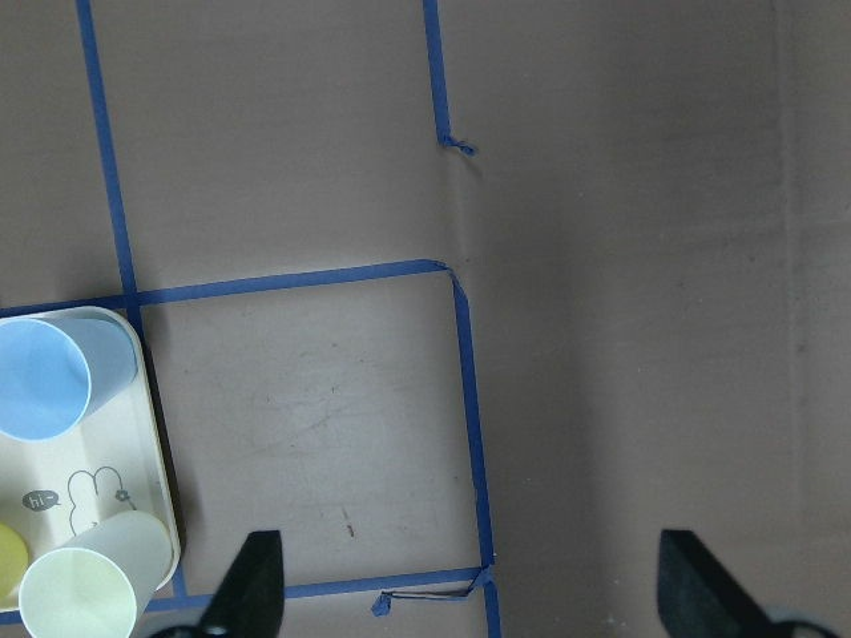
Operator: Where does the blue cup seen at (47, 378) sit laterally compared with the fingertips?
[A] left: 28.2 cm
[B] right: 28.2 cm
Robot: [A] left: 28.2 cm
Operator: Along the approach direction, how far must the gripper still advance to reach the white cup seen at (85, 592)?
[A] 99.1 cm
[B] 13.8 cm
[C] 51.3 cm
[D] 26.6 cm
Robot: [D] 26.6 cm
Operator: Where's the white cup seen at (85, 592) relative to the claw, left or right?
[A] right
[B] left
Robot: [B] left
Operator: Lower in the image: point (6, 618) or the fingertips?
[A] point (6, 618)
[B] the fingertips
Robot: [A] point (6, 618)
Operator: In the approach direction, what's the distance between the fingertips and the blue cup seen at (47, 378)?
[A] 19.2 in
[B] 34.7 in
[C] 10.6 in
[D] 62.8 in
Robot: [C] 10.6 in
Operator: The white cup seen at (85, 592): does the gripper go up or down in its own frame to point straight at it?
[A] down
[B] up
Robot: [A] down
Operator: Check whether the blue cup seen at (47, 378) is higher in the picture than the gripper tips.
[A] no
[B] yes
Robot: [B] yes
